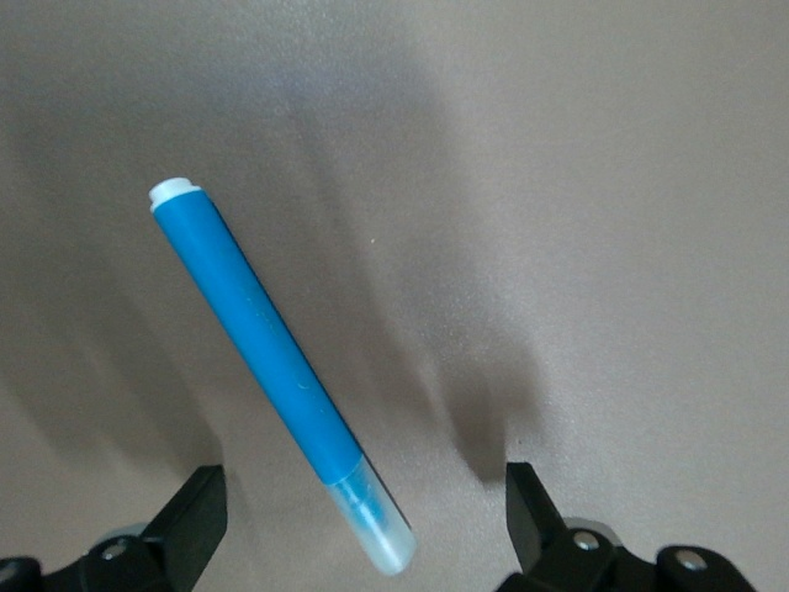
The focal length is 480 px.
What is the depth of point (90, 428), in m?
0.146
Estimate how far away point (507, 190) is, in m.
0.142
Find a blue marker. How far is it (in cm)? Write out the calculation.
Pixel: (188, 216)
Edges: (165, 181), (406, 566)
Span in the image = √((406 - 165)² + (566 - 181)²) = 454 px
Real span ≈ 13.4 cm
Distance = focal length · real span / span in the image = 480 · 13.4 / 454 = 14.2 cm
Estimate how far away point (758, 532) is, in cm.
16.2
